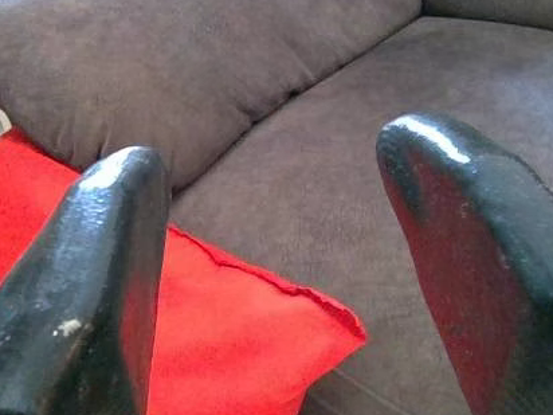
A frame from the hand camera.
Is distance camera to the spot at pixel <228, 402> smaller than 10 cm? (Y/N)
N
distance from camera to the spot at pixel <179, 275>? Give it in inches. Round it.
About 14 in
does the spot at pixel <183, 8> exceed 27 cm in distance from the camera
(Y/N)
Y
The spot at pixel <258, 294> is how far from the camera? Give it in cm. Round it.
About 34 cm
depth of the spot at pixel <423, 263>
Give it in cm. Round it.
About 9 cm
